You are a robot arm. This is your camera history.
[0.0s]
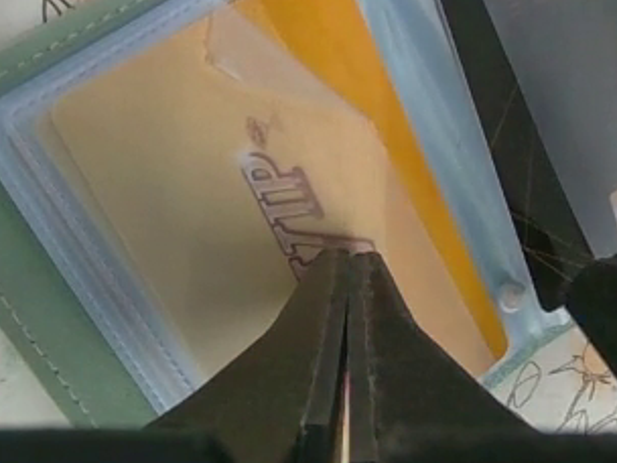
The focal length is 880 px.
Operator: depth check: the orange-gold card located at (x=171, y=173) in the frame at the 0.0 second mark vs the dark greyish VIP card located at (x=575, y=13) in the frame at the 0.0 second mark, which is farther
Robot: The dark greyish VIP card.
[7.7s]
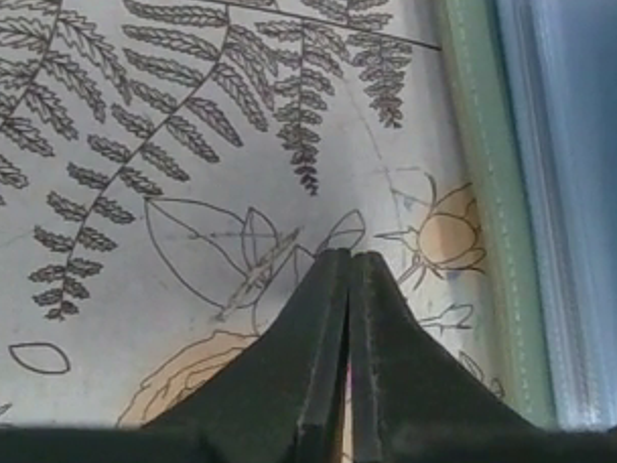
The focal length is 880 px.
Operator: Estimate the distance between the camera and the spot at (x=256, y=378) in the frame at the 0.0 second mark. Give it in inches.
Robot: 3.7 inches.
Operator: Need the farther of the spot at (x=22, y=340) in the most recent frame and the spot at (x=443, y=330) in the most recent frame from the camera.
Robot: The spot at (x=443, y=330) in the most recent frame.
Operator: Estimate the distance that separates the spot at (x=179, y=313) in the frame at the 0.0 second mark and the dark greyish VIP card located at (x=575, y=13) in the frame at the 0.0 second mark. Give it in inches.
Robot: 3.6 inches.
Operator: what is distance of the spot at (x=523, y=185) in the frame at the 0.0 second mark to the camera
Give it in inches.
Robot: 6.5 inches.
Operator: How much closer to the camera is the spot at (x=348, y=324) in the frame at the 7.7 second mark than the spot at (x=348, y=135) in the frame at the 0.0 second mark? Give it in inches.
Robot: 1.4 inches.
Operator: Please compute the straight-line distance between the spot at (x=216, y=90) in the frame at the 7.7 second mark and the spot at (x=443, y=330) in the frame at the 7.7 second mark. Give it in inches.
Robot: 2.6 inches.
